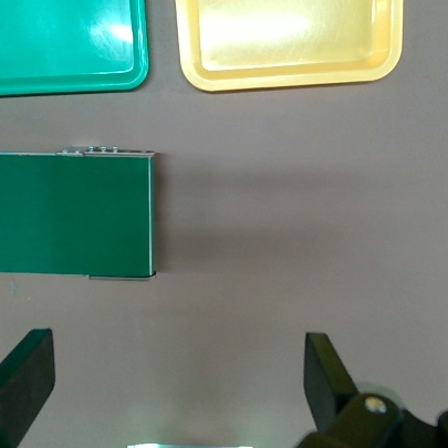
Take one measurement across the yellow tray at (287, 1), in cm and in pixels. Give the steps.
True span ≈ 26.7 cm
Edge pixels: (176, 4), (402, 4)
Span in the image = 402 − 176 = 226 px
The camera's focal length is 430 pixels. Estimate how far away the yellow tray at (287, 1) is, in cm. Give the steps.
Depth = focal length × true span ÷ span in the image = 430 × 26.7 ÷ 226 = 50.8 cm
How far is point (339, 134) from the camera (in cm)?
55.6
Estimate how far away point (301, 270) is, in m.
0.597
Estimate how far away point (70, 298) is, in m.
0.613
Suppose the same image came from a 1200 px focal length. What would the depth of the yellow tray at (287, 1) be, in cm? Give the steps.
Depth = focal length × true span ÷ span in the image = 1200 × 26.7 ÷ 226 = 141.8 cm
